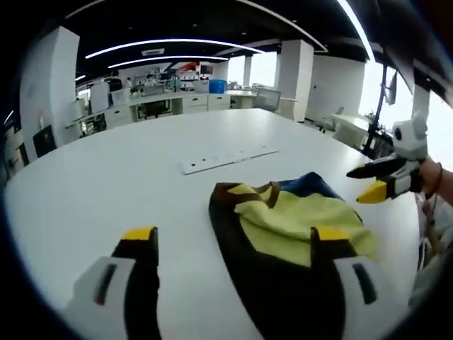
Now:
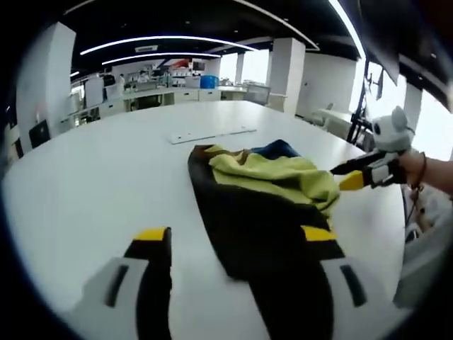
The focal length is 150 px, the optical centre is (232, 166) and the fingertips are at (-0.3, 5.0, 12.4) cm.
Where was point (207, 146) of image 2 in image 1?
[231, 186]
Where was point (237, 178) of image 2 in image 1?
[271, 233]
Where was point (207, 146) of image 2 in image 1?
[230, 185]
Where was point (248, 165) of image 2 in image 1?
[279, 209]
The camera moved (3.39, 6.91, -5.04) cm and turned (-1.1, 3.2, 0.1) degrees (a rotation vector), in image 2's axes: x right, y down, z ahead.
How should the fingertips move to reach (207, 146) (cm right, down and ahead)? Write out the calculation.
Same point in image 1: (231, 186)
Lens distortion: small
Corrected for the turn = (231, 186) rotated by (1.1, -3.2, -0.1) degrees = (223, 183)
Parallax in y = 183 - 146 = 37 px
Pixels from centre = 183 - 166 = 17 px
Depth = (focal length * move down - pixels from centre * move ahead) / parallax = (150 * 6.91 - 17 * (-5.04)) / 37 = (1036.5 - (-85.68)) / 37 = 1122.18 / 37 = 30.3 cm
Right of the camera = (x - centre x) * depth / focal length = (207 - 232) * 30.3 / 150 = -5.0 cm
Down from the camera = (y - centre y) * depth / focal length = (146 - 166) * 30.3 / 150 = -4.0 cm
Offset = (right, down, depth) - fingertips = (-5.0, -4.0, 30.3) - (-0.3, 5.0, 12.4) = (-4.7, -9.0, 17.9) cm
Would the fingertips close on that exact spot? no
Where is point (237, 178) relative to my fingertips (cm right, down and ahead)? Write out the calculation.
Same point in image 1: (271, 233)
Lens distortion: too large to triangulate
Depth by eye ≈ 24.3 cm
Right of the camera = (x - centre x) * depth / focal length = (237 - 232) * 24.3 / 150 = 0.8 cm
Down from the camera = (y - centre y) * depth / focal length = (178 - 166) * 24.3 / 150 = 1.9 cm
Offset = (right, down, depth) - fingertips = (0.8, 1.9, 24.3) - (-0.3, 5.0, 12.4) = (1.1, -3.1, 11.9) cm
Would the fingertips close on that exact spot? no
